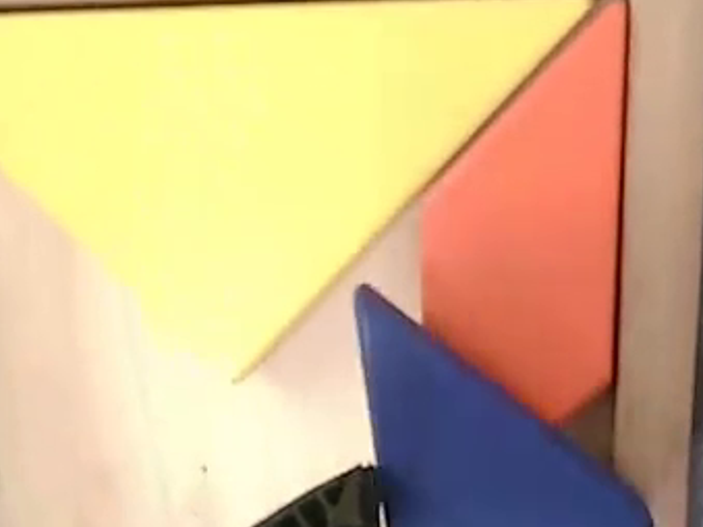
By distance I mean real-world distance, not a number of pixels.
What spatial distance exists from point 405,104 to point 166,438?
0.062 meters

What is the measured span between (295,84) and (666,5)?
0.047 meters

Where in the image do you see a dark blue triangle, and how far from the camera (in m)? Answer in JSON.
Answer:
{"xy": [484, 509], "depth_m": 0.115}

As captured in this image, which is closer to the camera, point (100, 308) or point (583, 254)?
point (583, 254)

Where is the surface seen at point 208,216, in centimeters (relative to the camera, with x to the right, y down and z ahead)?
(-1.9, -0.6, 13.0)

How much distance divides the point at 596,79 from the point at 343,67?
3.2 centimetres

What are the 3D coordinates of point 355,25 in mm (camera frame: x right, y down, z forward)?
(1, -30, 121)

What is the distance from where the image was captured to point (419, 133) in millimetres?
121

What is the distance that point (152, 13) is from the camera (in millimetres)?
128

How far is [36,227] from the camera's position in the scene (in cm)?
14.3

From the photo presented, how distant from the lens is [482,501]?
0.115 m

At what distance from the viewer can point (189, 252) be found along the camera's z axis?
0.429ft

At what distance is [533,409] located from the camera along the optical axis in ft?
0.403

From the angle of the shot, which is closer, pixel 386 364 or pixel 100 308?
pixel 386 364

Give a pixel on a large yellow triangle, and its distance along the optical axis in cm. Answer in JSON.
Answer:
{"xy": [222, 125], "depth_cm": 12.7}

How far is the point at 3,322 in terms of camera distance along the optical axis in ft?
0.481

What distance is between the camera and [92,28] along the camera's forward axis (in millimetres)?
130
